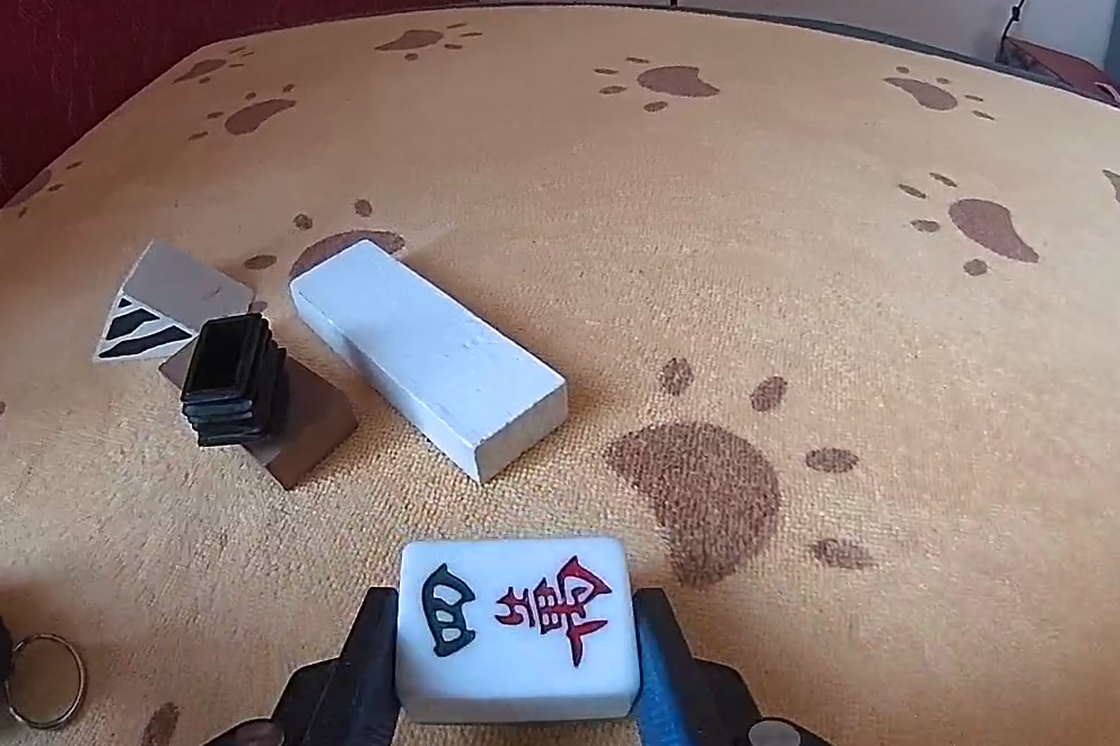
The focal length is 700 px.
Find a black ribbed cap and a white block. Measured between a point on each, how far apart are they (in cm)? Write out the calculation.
Black ribbed cap: pixel (232, 383), depth ≈ 14.5 cm
White block: pixel (426, 353), depth ≈ 17.4 cm
Difference across the image ≈ 4.1 cm
Depth difference = 17.4 − 14.5 = 2.9 cm
Distance = √(difference across the image² + depth difference²) = √(4.1² + 2.9²) = 5.0 cm
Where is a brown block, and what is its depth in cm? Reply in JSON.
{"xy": [312, 437], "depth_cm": 16.7}
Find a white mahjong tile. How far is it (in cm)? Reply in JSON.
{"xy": [518, 631], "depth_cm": 10.8}
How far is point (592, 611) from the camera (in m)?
0.11
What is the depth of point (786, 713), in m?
0.12
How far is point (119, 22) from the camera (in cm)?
39.4
